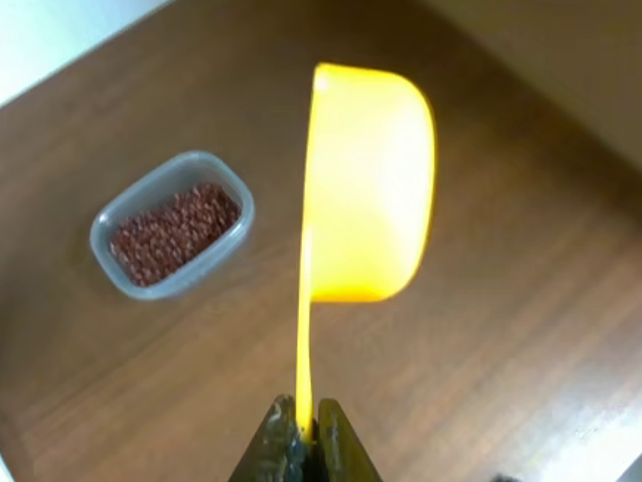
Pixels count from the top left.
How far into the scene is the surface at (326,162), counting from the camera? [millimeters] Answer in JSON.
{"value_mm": 113}
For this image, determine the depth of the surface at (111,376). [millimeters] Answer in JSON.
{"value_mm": 499}
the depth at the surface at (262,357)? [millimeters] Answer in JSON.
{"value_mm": 500}
